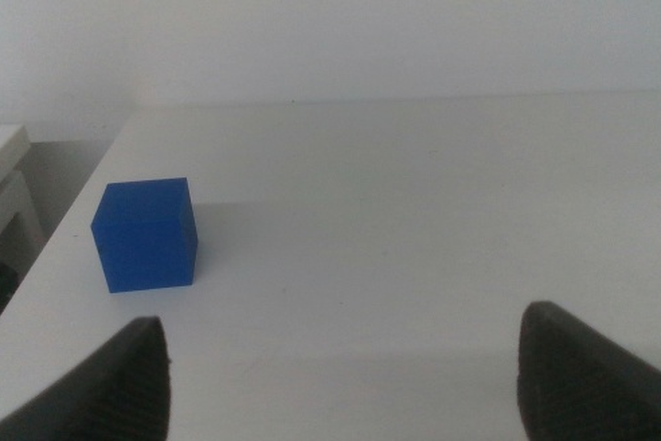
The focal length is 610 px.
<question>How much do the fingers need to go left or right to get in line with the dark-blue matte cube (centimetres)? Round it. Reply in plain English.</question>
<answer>The TCP must translate sideways to align with the dark-blue matte cube, by 11 cm left.</answer>
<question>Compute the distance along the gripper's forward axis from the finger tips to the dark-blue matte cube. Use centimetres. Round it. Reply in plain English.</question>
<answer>Along the gripper's pointing direction, the dark-blue matte cube lies ahead of the fingertips by 23 cm.</answer>
